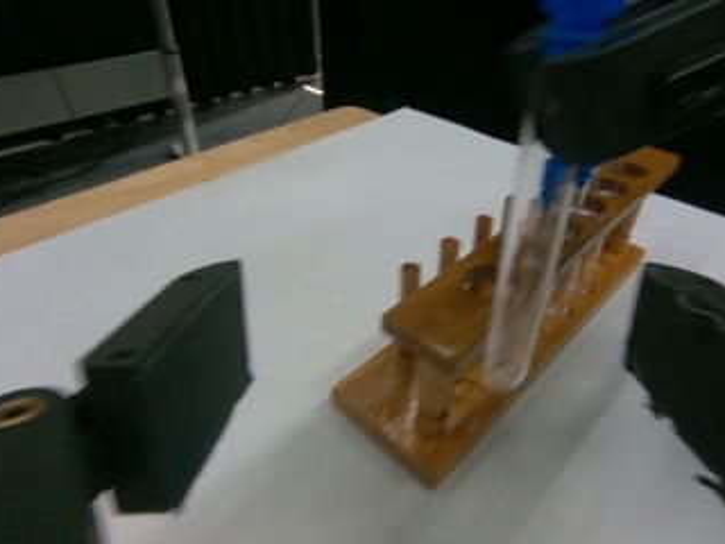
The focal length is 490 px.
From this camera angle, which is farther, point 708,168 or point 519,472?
point 708,168

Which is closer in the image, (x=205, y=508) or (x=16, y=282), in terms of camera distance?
(x=205, y=508)

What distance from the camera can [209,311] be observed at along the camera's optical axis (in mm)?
83

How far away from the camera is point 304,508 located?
21.3 cm

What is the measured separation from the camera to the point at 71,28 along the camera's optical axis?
1.75 m

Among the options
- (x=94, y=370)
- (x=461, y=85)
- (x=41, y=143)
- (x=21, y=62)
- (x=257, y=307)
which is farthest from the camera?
(x=41, y=143)

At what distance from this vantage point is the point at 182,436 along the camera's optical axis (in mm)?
76

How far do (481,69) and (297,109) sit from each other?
1380 mm

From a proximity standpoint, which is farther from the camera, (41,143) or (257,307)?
(41,143)

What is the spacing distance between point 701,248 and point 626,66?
355 millimetres

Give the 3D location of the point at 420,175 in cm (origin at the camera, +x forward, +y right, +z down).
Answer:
(46.2, 5.5, -9.1)

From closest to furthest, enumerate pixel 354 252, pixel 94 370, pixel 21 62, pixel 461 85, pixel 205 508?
pixel 94 370, pixel 205 508, pixel 354 252, pixel 461 85, pixel 21 62

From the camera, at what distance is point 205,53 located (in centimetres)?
214.7

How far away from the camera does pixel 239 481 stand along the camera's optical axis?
0.734 feet

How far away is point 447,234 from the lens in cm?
38.4

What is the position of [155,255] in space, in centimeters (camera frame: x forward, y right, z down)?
(36.0, -14.7, -1.2)

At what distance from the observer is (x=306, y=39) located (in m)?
2.46

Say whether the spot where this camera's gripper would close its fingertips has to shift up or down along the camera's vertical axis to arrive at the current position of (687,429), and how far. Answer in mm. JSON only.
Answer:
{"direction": "down", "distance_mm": 18}

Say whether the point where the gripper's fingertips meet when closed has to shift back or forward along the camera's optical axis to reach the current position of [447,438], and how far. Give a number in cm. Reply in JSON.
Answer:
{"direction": "forward", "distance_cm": 11.0}

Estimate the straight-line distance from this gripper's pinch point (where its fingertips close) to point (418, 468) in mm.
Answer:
131

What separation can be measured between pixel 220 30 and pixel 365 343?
7.314 feet

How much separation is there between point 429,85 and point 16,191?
1402 mm

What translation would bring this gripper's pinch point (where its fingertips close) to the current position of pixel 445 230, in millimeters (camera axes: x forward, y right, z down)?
(275, 49, -41)

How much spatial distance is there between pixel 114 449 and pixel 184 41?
91.77 inches

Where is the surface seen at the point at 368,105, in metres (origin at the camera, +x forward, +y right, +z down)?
(1.417, 0.018, -0.479)

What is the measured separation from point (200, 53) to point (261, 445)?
224.7 centimetres

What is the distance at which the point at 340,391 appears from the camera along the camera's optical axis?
24.5 centimetres
